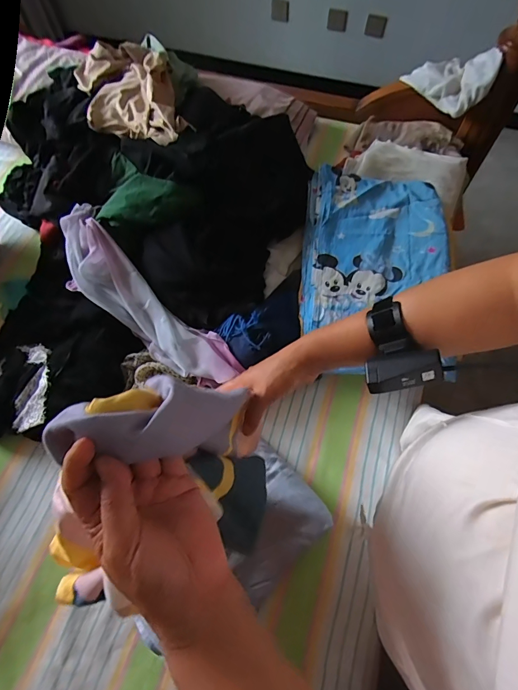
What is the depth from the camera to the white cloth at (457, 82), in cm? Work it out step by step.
Opposite edges: (399, 80), (502, 58)
Actual size parallel to the image plane ≈ 26.6 cm
Size in pixels = √((502 − 399)² + (80 − 58)²) = 105 px
Focal length ≈ 370 px
Depth = focal length × actual size ÷ size in pixels = 370 × 26.6 ÷ 105 = 93.7 cm
